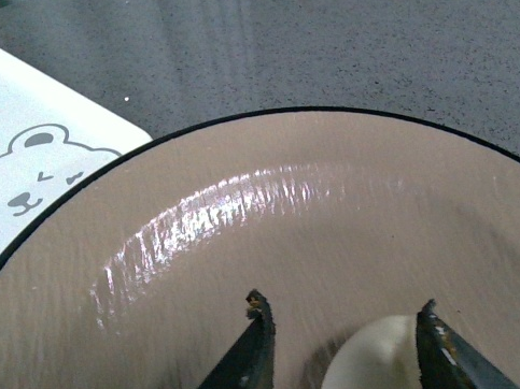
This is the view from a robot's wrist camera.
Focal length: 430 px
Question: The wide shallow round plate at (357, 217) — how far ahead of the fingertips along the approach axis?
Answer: around 0.084m

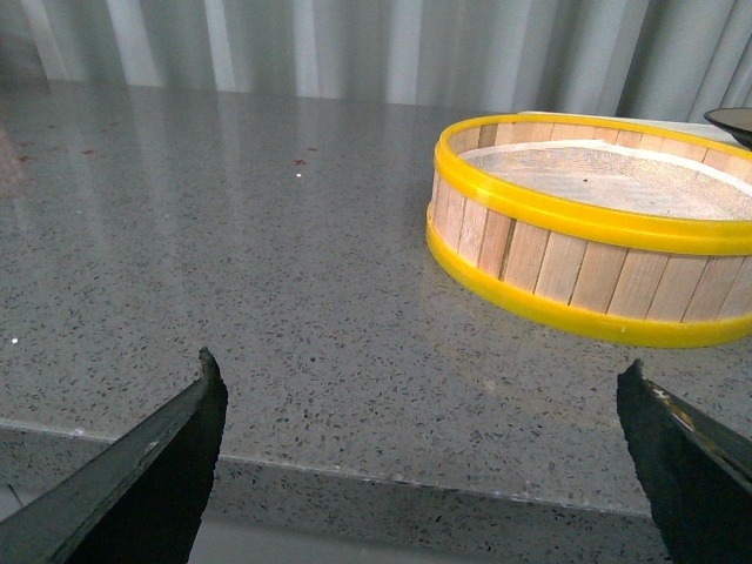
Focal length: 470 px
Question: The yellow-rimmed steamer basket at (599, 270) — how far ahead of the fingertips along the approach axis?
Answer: around 0.118m

